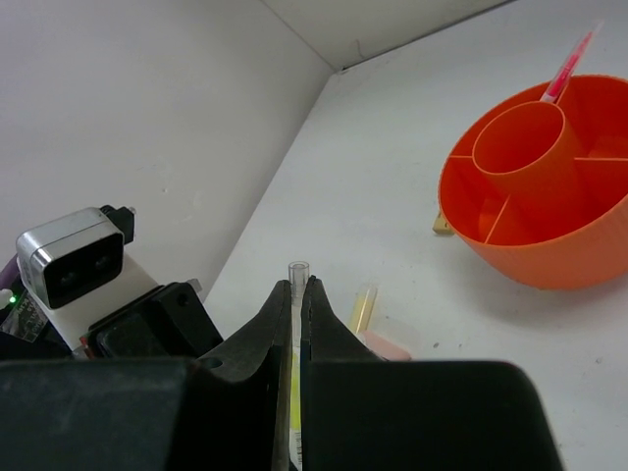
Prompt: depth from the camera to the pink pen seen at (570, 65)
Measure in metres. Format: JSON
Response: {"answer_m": 0.273}

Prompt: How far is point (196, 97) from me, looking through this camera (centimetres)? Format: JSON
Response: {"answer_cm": 76.1}

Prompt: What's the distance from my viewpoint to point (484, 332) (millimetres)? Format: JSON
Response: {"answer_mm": 336}

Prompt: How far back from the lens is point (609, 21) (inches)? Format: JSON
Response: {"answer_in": 15.9}

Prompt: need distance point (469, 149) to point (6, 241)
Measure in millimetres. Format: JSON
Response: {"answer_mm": 706}

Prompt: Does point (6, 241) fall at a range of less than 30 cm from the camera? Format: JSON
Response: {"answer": false}

